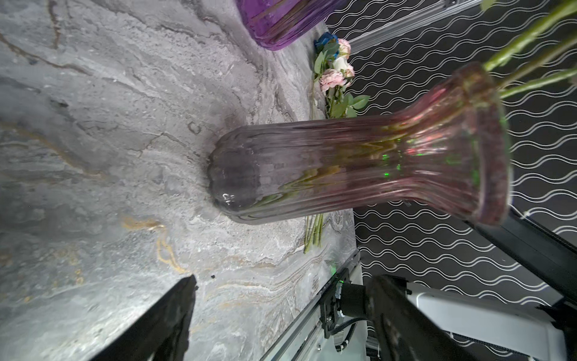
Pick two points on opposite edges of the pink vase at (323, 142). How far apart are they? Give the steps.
Real span ≈ 20.5 cm
Opposite edges: (217, 142), (508, 143)
Apparent span = √((508 − 217)² + (143 − 142)²) = 291 px
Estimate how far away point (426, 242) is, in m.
0.614
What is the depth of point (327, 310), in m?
0.396
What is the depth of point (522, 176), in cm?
52.5
